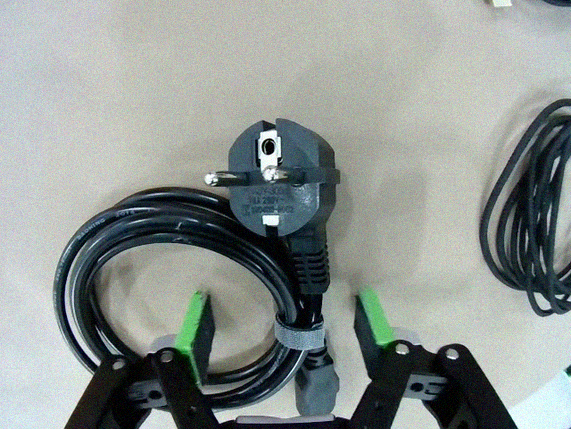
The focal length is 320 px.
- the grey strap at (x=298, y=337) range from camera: 5.2 inches
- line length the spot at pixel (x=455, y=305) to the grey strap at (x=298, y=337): 3.9 inches
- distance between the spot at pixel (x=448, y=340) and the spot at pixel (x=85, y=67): 9.5 inches
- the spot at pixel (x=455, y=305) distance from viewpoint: 6.5 inches
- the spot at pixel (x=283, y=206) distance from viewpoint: 3.9 inches
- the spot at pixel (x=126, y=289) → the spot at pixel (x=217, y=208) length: 2.6 inches
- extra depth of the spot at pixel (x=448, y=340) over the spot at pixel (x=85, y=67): 2.5 inches
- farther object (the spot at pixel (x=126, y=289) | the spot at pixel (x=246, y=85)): The spot at pixel (x=126, y=289)
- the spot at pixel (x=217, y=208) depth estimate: 5.0 inches
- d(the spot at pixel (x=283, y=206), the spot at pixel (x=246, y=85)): 2.2 inches
